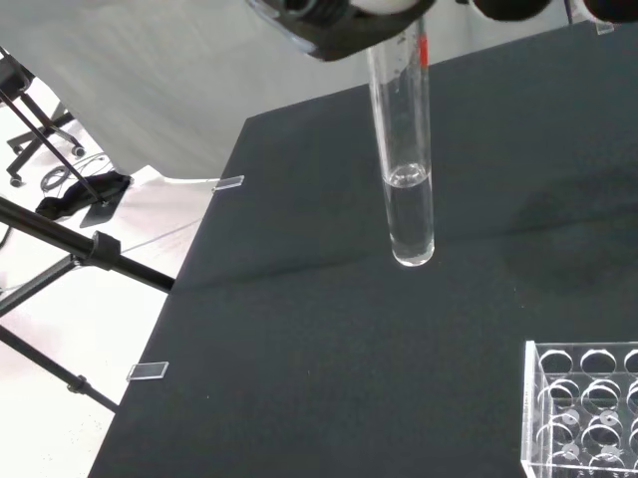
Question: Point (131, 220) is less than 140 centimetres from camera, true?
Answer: No

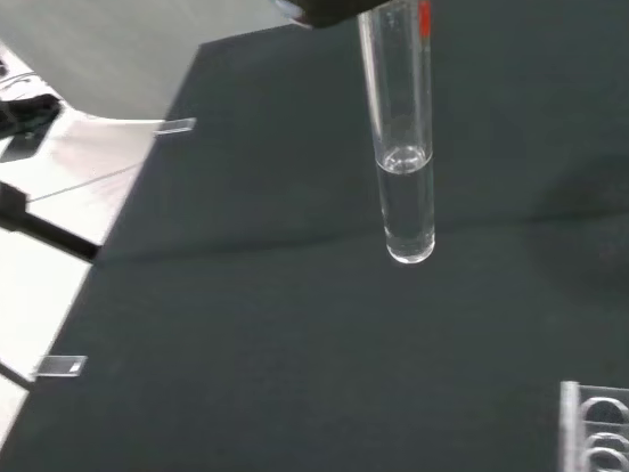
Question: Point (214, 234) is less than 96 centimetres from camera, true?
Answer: Yes

